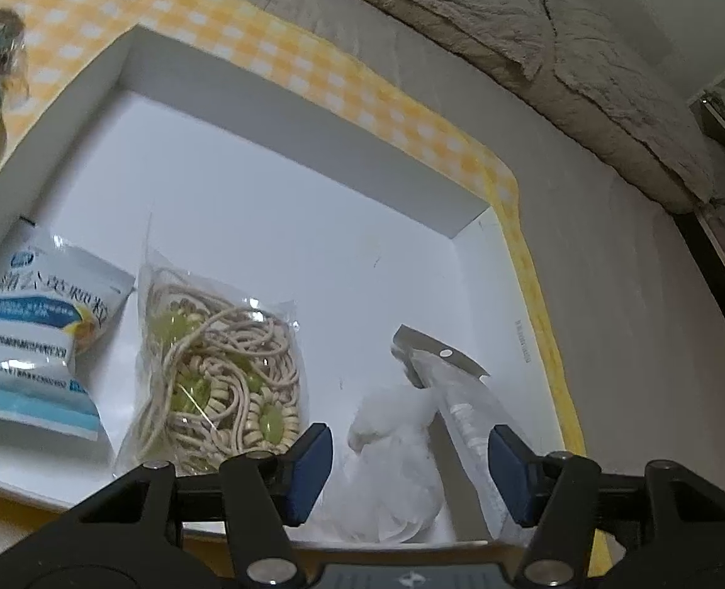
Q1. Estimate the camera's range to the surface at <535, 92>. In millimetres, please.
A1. 854 millimetres

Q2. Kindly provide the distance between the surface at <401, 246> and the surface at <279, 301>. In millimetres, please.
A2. 131 millimetres

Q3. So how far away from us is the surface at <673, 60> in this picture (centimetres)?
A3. 111.6 centimetres

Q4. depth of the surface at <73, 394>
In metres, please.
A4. 0.142 metres

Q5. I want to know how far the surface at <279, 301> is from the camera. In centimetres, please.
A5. 25.8 centimetres

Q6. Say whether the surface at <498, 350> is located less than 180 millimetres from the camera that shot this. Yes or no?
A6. no

